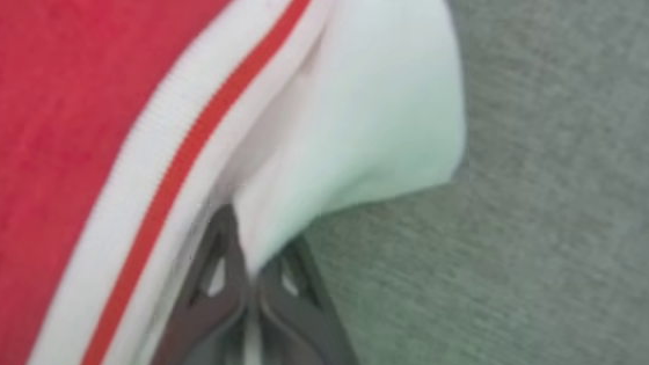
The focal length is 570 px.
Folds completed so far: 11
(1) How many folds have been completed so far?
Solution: So far, 11 folds have been completed.
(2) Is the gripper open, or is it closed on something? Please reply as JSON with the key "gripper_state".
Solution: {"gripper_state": "closed"}
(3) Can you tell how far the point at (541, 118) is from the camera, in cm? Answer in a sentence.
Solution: From the lens, the point at (541, 118) is about 11.1 cm away.
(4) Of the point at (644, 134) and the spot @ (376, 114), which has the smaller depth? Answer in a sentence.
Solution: Of the spot @ (376, 114) and the point at (644, 134), the one nearer the lens is the spot @ (376, 114).
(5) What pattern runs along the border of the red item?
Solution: A white band with a single red stripe running down it.
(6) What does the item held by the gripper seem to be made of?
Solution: It seems to be made of soft fabric.
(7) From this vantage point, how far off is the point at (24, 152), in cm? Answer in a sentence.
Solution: The point at (24, 152) has a depth from the camera of 9.2 cm.
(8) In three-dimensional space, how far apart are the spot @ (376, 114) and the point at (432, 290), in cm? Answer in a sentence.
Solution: Taking depth into account, the spot @ (376, 114) and the point at (432, 290) are 3.5 cm apart.
